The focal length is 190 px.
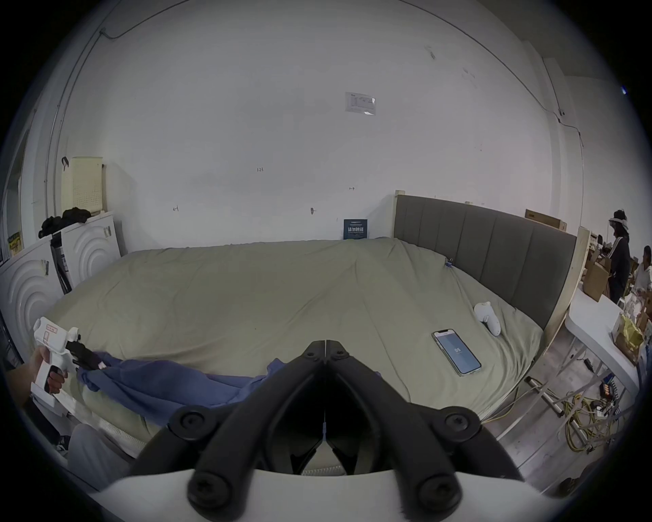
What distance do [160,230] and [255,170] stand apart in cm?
86.9

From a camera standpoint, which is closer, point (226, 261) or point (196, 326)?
point (196, 326)

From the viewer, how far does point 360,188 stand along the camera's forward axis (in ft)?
4.186

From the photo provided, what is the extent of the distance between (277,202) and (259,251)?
15.90 inches

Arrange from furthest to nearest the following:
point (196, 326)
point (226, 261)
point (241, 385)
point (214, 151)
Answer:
point (214, 151), point (226, 261), point (196, 326), point (241, 385)

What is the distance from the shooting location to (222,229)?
46.98 inches

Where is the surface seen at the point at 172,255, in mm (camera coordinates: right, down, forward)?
(-924, -36, 920)

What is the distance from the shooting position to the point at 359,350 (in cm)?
39.0

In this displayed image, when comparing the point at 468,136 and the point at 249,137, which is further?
the point at 468,136

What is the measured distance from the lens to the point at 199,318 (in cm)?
44.6

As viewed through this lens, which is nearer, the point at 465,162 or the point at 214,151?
the point at 214,151

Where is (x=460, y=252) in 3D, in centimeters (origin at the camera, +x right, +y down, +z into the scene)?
(58.1, -3.9, 70.2)

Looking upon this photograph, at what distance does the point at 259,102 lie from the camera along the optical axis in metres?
0.939

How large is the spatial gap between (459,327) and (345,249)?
0.691m

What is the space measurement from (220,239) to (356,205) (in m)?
0.980

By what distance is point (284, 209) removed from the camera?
123.6 centimetres

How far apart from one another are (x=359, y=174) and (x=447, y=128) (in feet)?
3.236

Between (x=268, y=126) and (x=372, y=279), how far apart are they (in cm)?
113.3

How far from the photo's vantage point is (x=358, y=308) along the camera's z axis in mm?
536

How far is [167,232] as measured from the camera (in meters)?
1.105

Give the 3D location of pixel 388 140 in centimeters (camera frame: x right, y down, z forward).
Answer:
(45.3, -88.0, 117.9)

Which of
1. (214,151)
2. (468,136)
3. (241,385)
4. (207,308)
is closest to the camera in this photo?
(241,385)

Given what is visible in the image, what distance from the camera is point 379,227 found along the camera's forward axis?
140.2 cm
